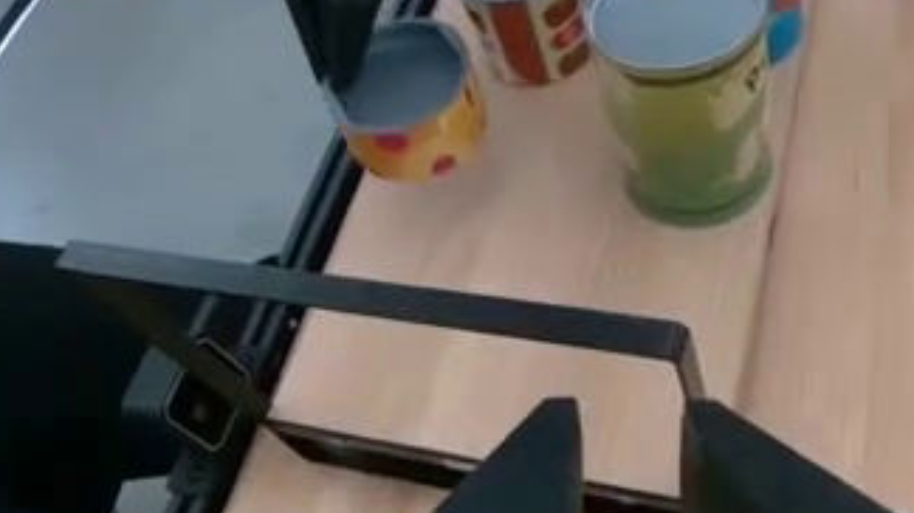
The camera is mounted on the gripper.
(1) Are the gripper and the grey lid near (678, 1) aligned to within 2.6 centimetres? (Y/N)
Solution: N
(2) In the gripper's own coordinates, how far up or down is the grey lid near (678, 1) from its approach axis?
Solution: 3.7 centimetres up
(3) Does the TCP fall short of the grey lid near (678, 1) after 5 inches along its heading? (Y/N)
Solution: Y
